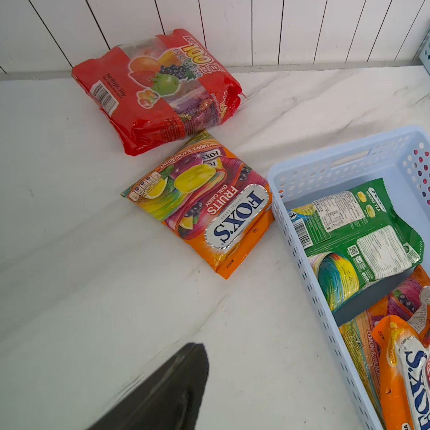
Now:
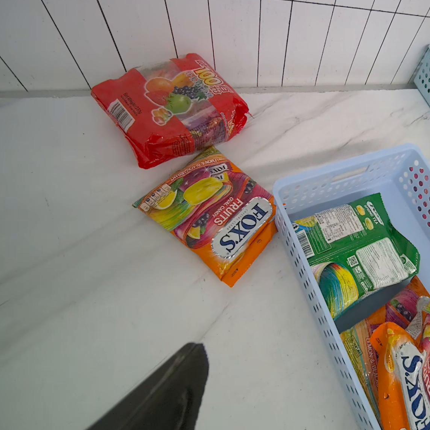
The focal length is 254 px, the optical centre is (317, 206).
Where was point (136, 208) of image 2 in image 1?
[125, 197]
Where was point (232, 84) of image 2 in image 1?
[224, 63]
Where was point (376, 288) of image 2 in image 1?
[377, 278]
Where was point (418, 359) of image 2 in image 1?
[422, 354]
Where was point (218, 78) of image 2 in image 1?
[208, 55]
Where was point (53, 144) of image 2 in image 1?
[35, 131]
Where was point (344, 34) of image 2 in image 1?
[344, 5]
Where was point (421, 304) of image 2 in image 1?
[424, 294]
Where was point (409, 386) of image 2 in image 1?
[412, 382]
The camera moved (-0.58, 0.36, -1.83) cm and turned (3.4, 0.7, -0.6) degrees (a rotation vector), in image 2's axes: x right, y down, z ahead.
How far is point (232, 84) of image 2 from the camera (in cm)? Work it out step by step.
Match in image 1: (224, 63)
Lens distortion: small, but non-square pixels can throw off triangulation
Depth ≈ 46.5 cm
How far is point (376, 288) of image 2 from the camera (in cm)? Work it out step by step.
Match in image 1: (377, 278)
Lens distortion: small, but non-square pixels can throw off triangulation
Depth ≈ 32.9 cm
